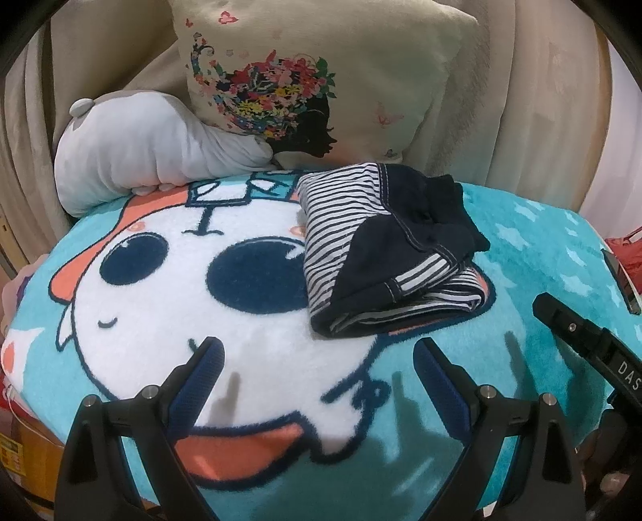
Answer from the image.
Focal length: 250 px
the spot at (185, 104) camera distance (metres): 0.28
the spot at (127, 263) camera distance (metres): 0.21
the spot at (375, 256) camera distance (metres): 0.16
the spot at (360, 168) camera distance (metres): 0.21
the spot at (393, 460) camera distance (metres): 0.10
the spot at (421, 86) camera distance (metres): 0.22
